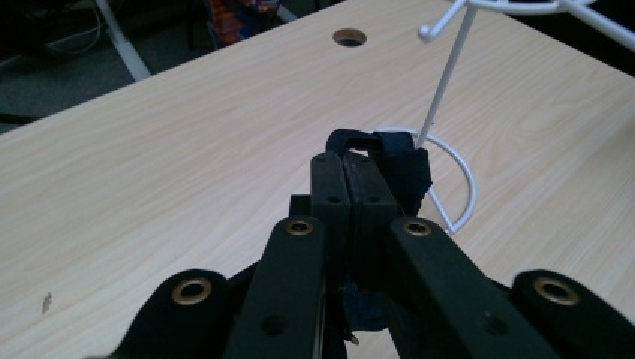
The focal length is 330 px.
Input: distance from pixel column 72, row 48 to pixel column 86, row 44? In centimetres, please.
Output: Just about 6.2 centimetres.
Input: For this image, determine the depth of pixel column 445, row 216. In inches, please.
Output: About 11.7 inches from the camera.
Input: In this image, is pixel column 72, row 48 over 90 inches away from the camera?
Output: No
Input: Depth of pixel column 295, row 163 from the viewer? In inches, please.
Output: 13.5 inches from the camera.
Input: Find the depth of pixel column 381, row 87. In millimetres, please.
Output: Somewhere near 418 millimetres.
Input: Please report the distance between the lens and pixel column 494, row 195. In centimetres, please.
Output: The depth is 32.7 centimetres.
